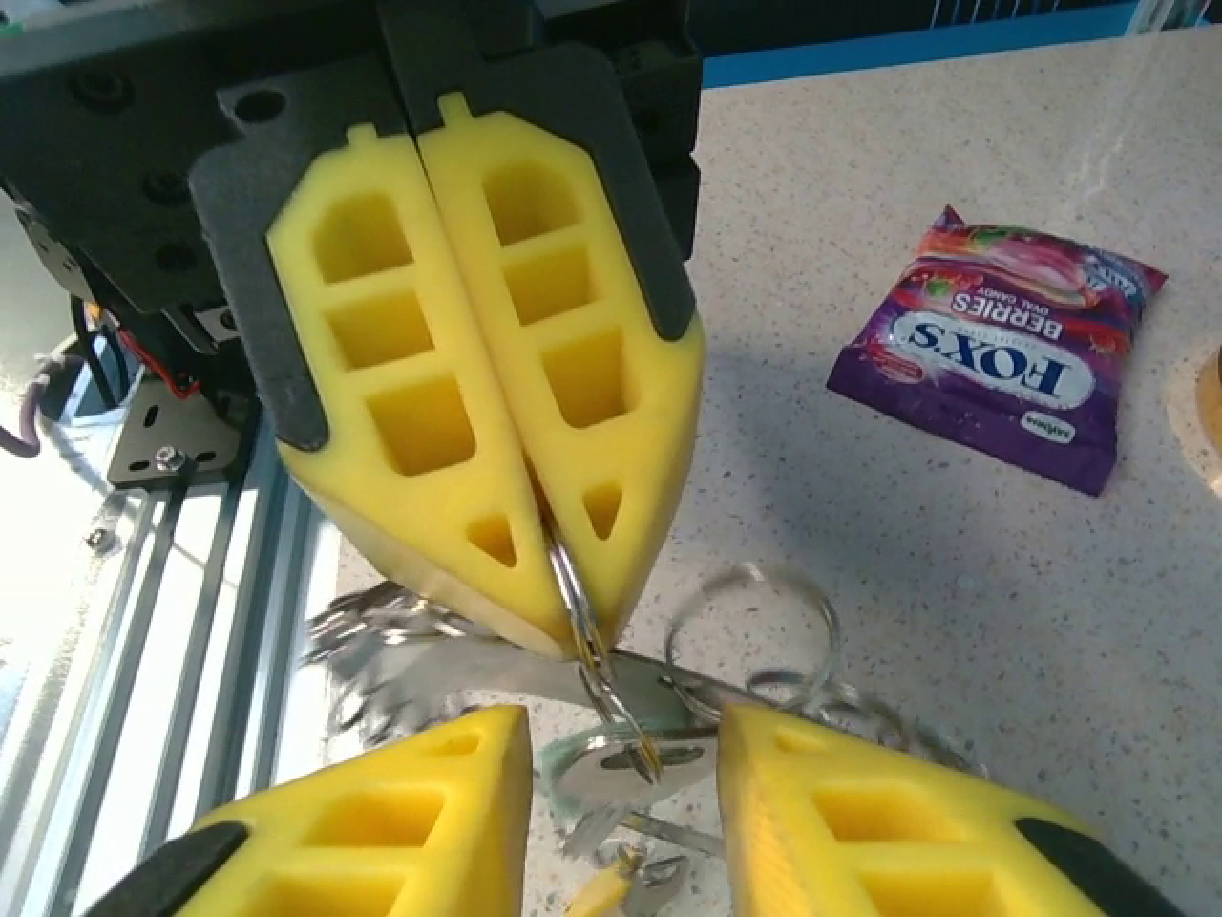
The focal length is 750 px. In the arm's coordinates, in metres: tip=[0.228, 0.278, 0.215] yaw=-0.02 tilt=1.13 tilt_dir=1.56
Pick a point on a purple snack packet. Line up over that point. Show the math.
Purple snack packet: at (1003, 352)
Going straight down, the gripper lands: below the picture
Offset right in the picture ~ 0.186 m
Offset up in the picture ~ 0.243 m
Picture right, in the arm's axes = (cos(yaw), sin(yaw)) = (cos(-0.02), sin(-0.02)) = (1.000, -0.020)
Picture up, in the arm's axes = (-sin(yaw), cos(yaw)) = (0.020, 1.000)
Move = offset right * picture right + offset up * picture up = 0.186 * (1.000, -0.020) + 0.243 * (0.020, 1.000) = (0.191, 0.239) m
Goal = tip + move = (0.228, 0.278) + (0.191, 0.239) = (0.419, 0.517) m
Length of the move = sqrt(0.191**2 + 0.239**2) = 0.306 m
Lined up before the move (within 0.02 m)? 0.306 >= 0.02, so no
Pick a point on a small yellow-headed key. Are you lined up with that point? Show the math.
Small yellow-headed key: at (608, 885)
Going straight down, the gripper lands: below the picture
Offset right in the picture ~ -0.013 m
Offset up in the picture ~ 0.015 m
Picture right, in the arm's axes = (cos(yaw), sin(yaw)) = (cos(-0.02), sin(-0.02)) = (1.000, -0.020)
Picture up, in the arm's axes = (-sin(yaw), cos(yaw)) = (0.020, 1.000)
Move = offset right * picture right + offset up * picture up = -0.013 * (1.000, -0.020) + 0.015 * (0.020, 1.000) = (-0.013, 0.015) m
Goal = tip + move = (0.228, 0.278) + (-0.013, 0.015) = (0.215, 0.293) m
Length of the move = sqrt((-0.013)**2 + 0.015**2) = 0.01985 m
Lined up (within 0.02 m)? 0.01985 < 0.02, so yes
